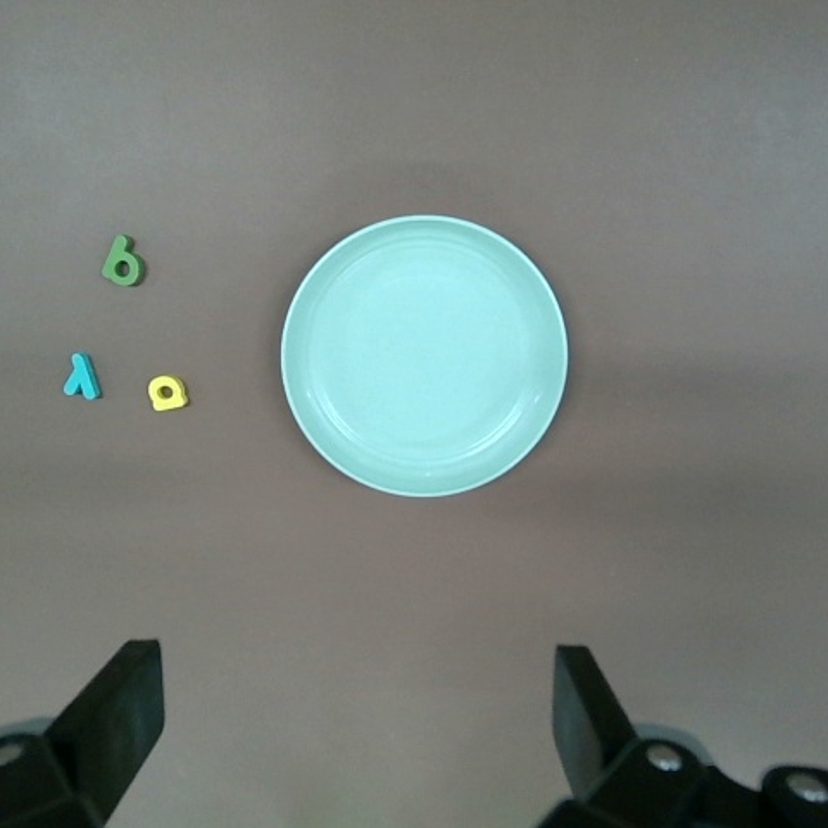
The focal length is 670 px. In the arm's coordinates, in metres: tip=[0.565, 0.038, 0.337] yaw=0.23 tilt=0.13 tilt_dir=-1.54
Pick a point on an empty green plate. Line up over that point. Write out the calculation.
Empty green plate: pixel (423, 354)
Going straight down, the gripper lands at: (400, 386)
Gap right in the image ≈ 0.017 m
Gap up in the image ≈ 0.024 m
Image right, in the arm's axes = (cos(yaw), sin(yaw)) = (cos(0.23), sin(0.23)) = (0.974, 0.228)
Image up, in the arm's axes = (-sin(yaw), cos(yaw)) = (-0.228, 0.974)
Move = gap right * image right + gap up * image up = 0.017 * (0.974, 0.228) + 0.024 * (-0.228, 0.974) = (0.011, 0.027) m
Goal = tip + move = (0.565, 0.038) + (0.011, 0.027) = (0.576, 0.065) m
Distance to move = sqrt(0.011^2 + 0.027^2) = 0.029 m
Already lined up (within 0.02 m)? 0.029 >= 0.02, so no
